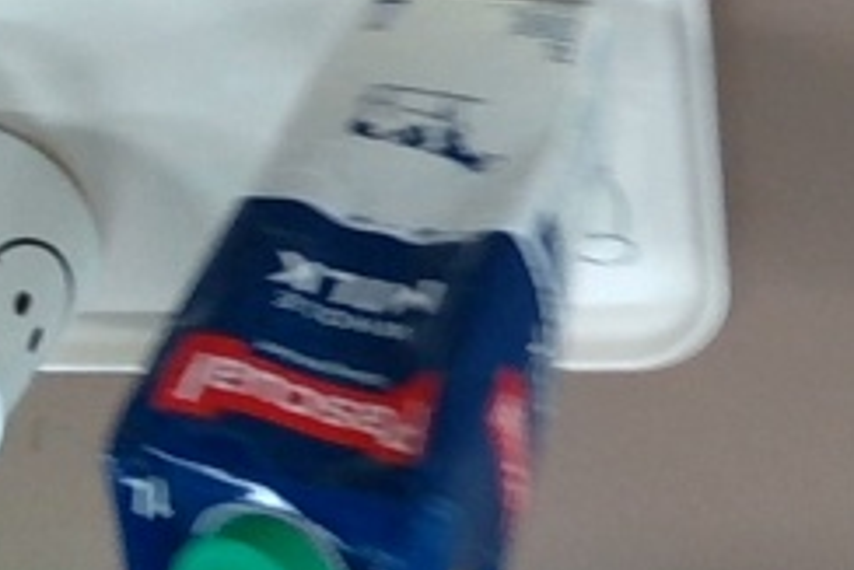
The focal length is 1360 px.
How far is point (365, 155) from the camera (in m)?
0.331
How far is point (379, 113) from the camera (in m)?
0.347
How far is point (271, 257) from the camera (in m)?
0.299
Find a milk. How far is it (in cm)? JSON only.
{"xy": [355, 456], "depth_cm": 25.7}
